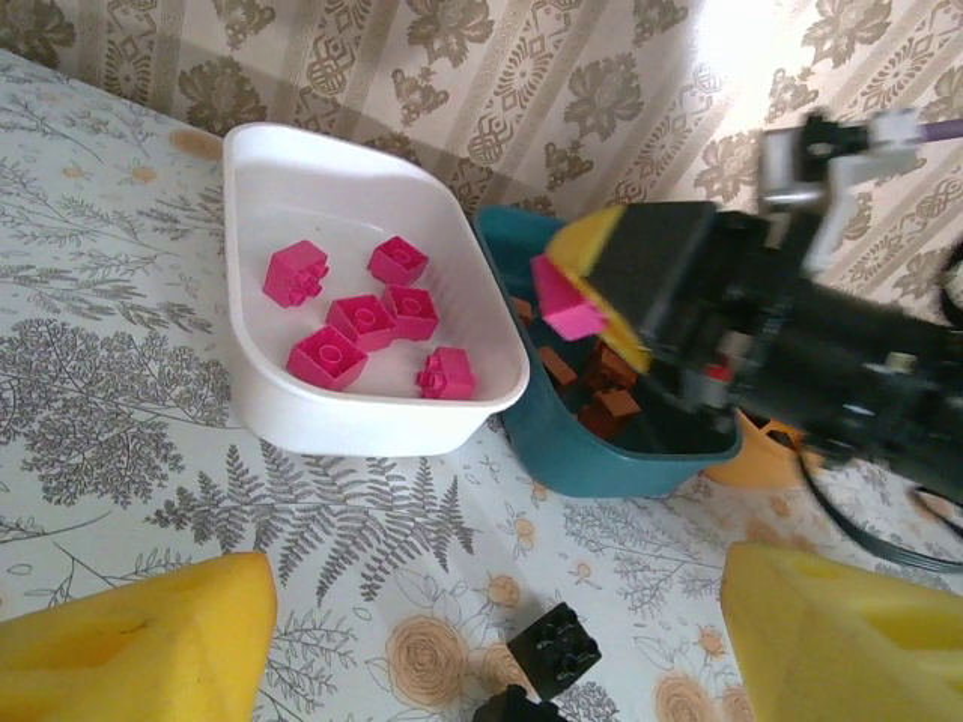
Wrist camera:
Q: What is the Euclidean distance from the gripper fingertips to the studs-up black lego at [552, 650]?
A) 43.7 centimetres B) 21.0 centimetres
A: B)
Q: How far do the fingertips need to slide left or right to match up with the teal tray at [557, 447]?
A) 3.8 centimetres to the left B) 3.8 centimetres to the right
A: B)
Q: What is the separation between the fingertips and the pink lego at [298, 266]?
A) 15.1 centimetres B) 30.3 centimetres C) 60.9 centimetres D) 7.5 centimetres
A: B)
Q: How much approach distance remains between the fingertips and the teal tray?
A) 76.7 centimetres B) 145.1 centimetres C) 40.5 centimetres D) 21.4 centimetres
A: D)
